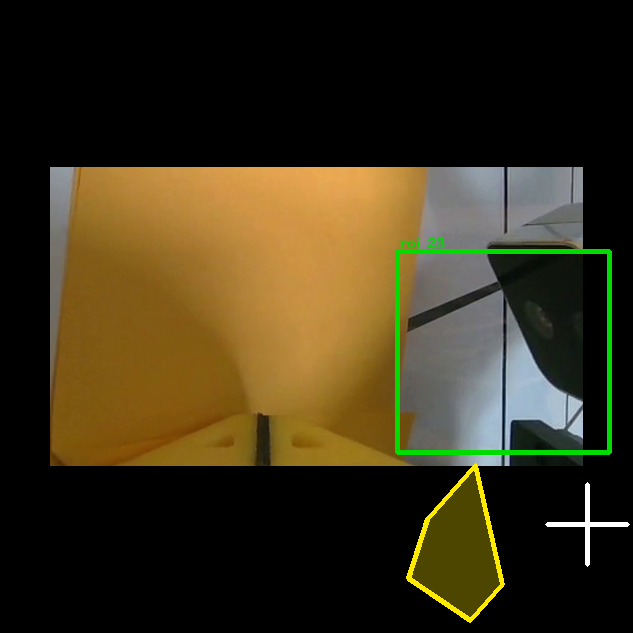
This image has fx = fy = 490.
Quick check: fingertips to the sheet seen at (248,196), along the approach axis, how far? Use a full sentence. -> The along-axis distance from the fingertips to the sheet seen at (248,196) works out to 2.2 cm.
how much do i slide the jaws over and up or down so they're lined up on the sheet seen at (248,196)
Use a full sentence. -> Pointing the fingers straight at the sheet seen at (248,196) calls for a shift of 0.3 cm to the left and 4.1 cm up.
